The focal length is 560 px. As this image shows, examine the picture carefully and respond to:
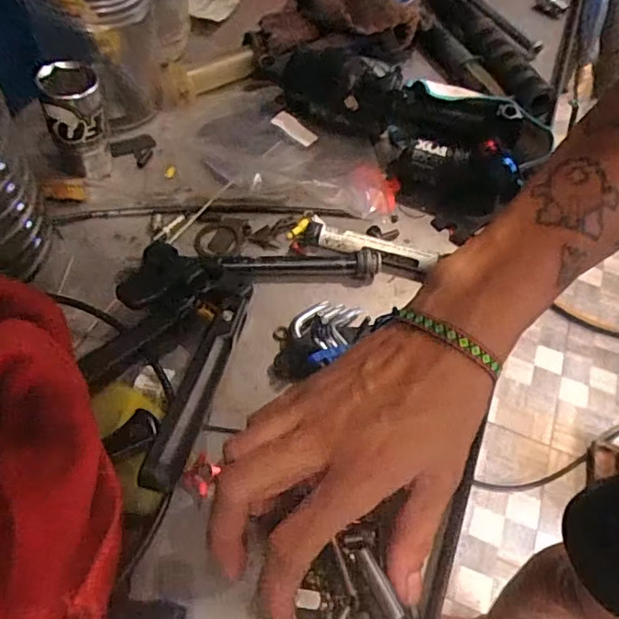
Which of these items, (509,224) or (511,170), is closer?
(509,224)

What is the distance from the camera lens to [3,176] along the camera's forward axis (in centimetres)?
32.9

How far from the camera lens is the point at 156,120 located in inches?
18.82

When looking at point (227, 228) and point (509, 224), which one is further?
point (227, 228)

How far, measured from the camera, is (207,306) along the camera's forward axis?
0.35 m

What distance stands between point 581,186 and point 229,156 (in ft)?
0.88

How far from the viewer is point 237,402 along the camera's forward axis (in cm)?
34.5

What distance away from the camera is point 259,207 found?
43.2 cm

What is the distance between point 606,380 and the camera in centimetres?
143.8

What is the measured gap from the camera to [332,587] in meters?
0.28

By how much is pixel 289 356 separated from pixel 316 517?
5.03 inches

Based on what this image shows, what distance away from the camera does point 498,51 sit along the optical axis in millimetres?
557

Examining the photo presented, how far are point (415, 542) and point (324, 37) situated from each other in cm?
44.3

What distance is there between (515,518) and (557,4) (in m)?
1.01

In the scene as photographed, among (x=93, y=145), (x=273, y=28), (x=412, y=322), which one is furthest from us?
(x=273, y=28)

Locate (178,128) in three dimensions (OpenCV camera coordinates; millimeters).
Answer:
(-111, -153, 471)

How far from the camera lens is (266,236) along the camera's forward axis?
419 mm

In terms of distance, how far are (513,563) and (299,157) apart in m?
1.06

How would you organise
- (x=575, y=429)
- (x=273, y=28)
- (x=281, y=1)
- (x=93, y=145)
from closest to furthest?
(x=93, y=145) → (x=273, y=28) → (x=281, y=1) → (x=575, y=429)

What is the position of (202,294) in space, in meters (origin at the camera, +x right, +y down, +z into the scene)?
(-0.068, -0.010, 0.352)

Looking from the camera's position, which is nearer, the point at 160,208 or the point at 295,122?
the point at 160,208

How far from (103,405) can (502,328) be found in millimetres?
223

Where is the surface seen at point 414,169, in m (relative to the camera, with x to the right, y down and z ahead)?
(0.083, -0.112, 0.443)
